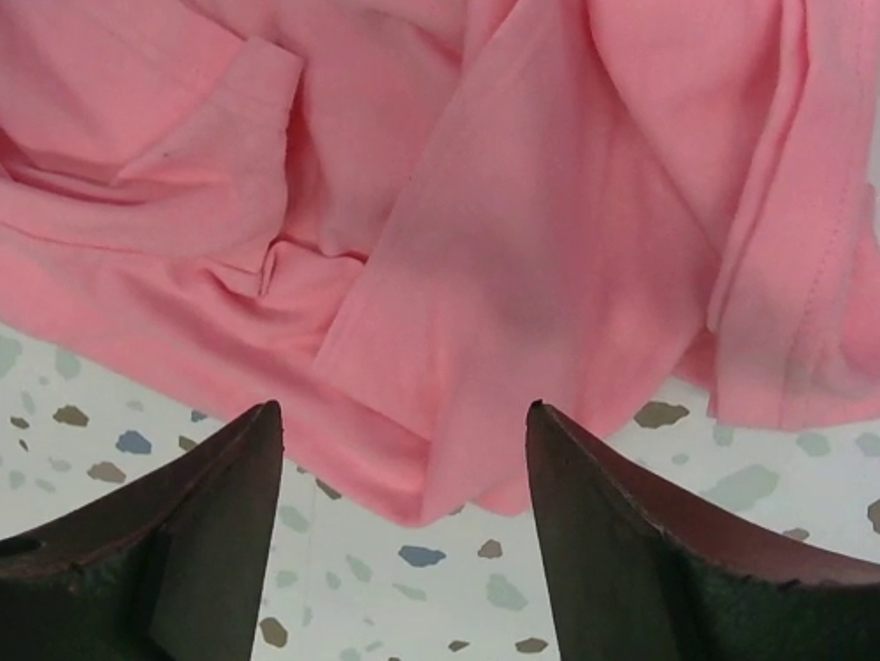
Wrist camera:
> Lateral shift needed to align the end effector with the fabric at column 408, row 173?
Right 0.1 cm
> how far is the fabric at column 408, row 173 in front of gripper along the direction its pointing
9.0 cm
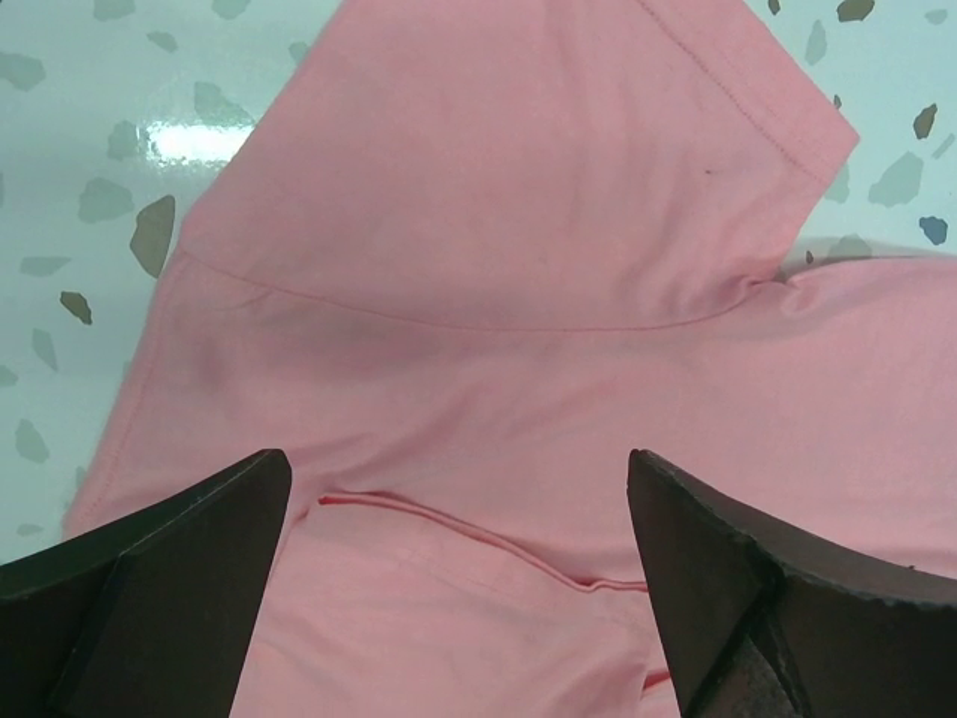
> Lateral shift needed to align the end effector with the fabric at column 476, row 269?
Right 0.4 cm
> how far is the fabric at column 476, row 269 in front of gripper along the direction its pointing
8.5 cm
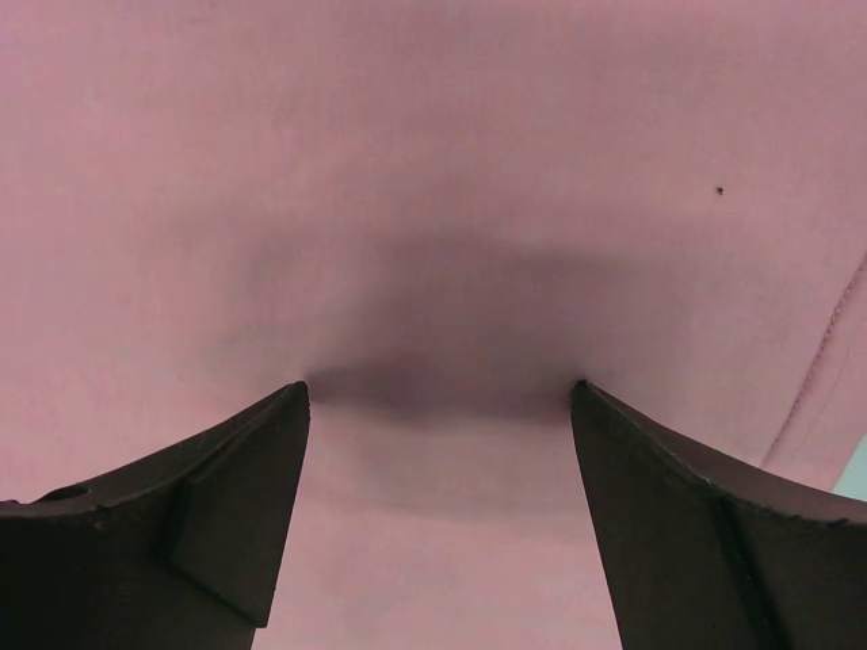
> how far is the fabric at column 438, row 213 in front of gripper along the direction its pointing
2.4 cm
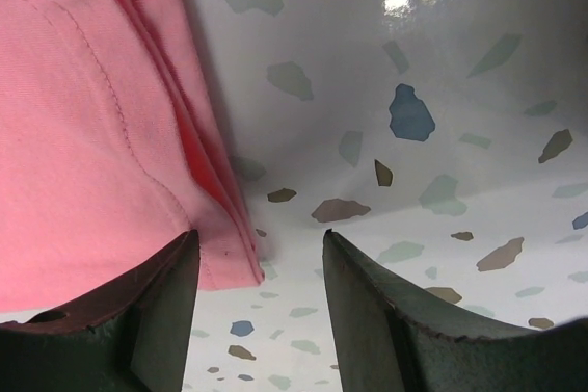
> how far is the fabric at column 74, row 154 in front of gripper along the direction its pointing
1.4 cm
